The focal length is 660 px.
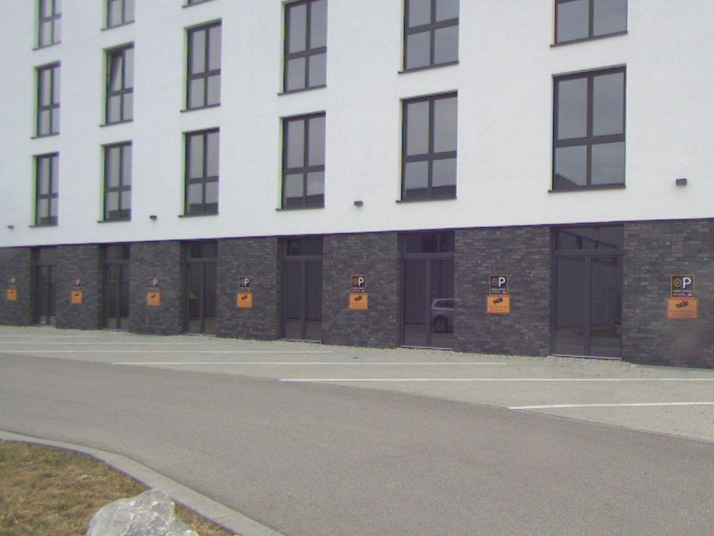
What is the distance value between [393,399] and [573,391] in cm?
259

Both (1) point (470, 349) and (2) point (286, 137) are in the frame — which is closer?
(1) point (470, 349)

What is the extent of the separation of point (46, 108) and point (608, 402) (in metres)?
24.2

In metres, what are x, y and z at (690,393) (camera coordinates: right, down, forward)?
(4.56, 1.65, 8.35)

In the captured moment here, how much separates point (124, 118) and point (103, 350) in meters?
10.7

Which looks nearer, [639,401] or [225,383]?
[639,401]

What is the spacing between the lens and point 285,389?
954 cm

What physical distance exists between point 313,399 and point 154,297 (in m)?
14.8

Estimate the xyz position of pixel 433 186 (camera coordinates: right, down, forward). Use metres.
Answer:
(1.95, -1.97, 16.42)

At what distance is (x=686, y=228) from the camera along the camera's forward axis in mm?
12449

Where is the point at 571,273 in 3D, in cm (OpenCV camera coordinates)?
(486, 12, 1434)

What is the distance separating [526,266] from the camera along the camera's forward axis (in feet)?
47.7

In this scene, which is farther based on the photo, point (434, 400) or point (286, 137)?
point (286, 137)

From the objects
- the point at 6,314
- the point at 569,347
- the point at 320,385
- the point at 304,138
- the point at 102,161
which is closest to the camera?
the point at 320,385

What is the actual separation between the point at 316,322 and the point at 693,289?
10239 mm

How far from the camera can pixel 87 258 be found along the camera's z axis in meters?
24.4

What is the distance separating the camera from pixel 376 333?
55.6ft

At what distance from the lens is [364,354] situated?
14.1 metres

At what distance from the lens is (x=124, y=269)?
2349 centimetres

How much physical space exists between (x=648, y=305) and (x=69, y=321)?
19947mm

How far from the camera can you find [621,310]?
1317cm

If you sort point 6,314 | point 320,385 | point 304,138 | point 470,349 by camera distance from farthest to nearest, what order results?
point 6,314 → point 304,138 → point 470,349 → point 320,385

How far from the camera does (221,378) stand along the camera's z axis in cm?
1065
